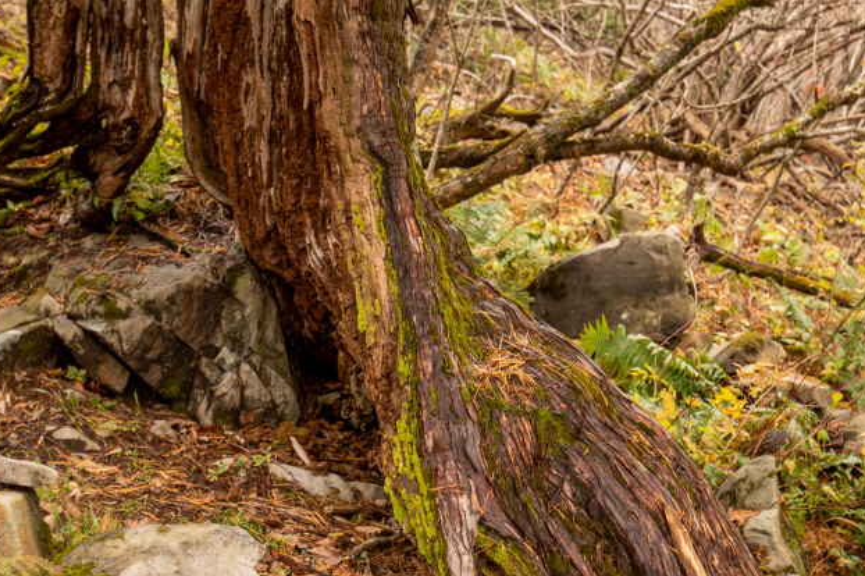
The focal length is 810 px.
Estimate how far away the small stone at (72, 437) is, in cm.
396.1
